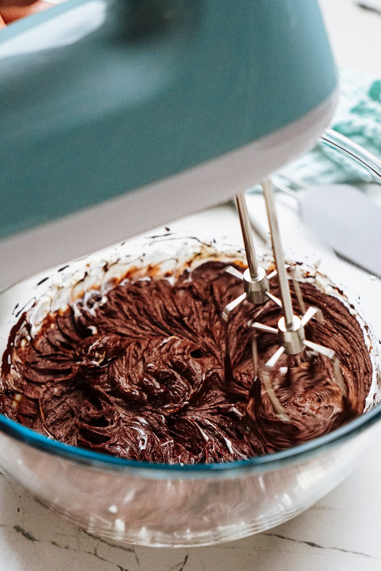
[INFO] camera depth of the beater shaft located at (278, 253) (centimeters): 51
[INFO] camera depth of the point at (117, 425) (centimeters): 61
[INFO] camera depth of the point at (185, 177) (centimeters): 40
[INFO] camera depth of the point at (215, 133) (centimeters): 40
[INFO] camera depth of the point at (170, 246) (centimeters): 75
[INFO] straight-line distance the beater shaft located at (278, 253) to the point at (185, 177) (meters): 0.12
